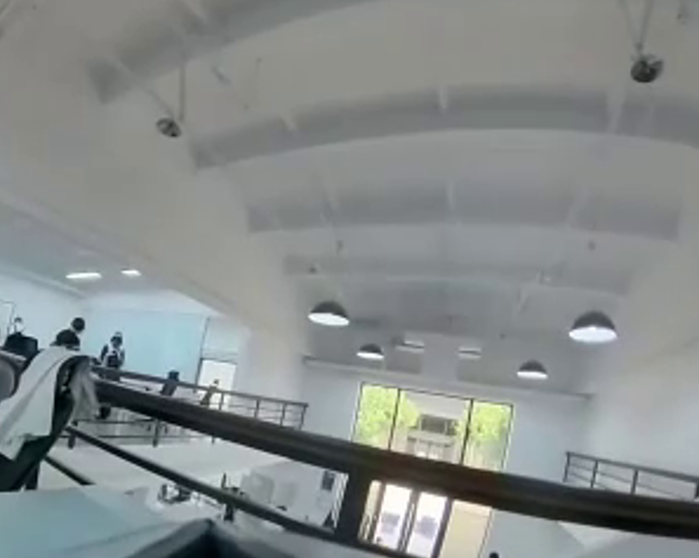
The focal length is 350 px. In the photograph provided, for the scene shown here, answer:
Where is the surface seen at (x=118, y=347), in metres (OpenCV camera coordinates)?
(-3.390, 0.941, 4.456)

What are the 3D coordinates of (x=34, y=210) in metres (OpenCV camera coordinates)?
(-2.560, -0.729, 2.252)

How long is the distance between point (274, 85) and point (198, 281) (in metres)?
2.398

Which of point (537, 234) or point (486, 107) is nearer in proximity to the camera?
point (486, 107)

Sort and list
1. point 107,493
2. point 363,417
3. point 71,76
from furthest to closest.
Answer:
point 363,417 > point 71,76 > point 107,493

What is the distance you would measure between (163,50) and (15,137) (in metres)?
1.455

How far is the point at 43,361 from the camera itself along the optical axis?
87.7 cm

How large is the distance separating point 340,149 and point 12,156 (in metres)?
3.202

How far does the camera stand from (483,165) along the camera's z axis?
404.7cm

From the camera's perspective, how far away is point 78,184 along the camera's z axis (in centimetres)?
265.3

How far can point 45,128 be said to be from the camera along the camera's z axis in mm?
2318

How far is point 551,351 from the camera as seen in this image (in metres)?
6.133

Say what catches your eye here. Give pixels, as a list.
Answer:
- black railing (544, 507)

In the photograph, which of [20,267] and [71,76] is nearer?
[71,76]

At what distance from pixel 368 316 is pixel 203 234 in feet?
11.544

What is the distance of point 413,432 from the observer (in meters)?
5.818

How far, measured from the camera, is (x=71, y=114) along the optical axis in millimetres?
2541

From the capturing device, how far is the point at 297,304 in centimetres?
640.3
